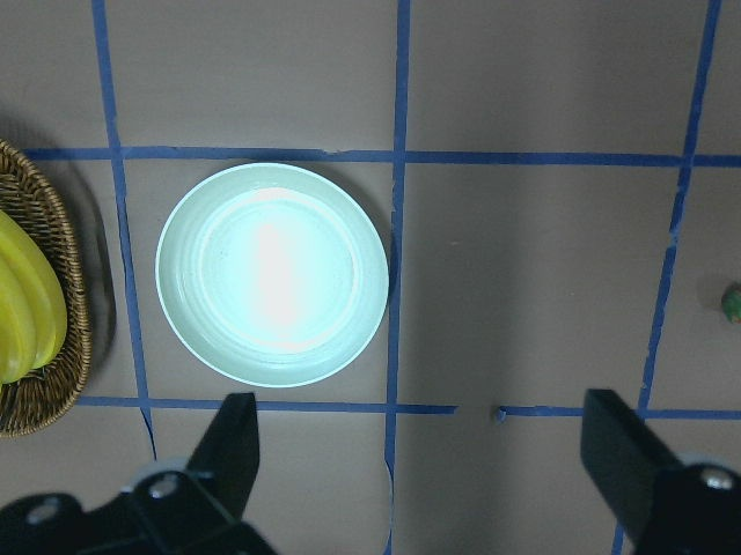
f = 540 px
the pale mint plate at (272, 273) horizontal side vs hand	left
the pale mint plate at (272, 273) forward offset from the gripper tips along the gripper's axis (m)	0.31
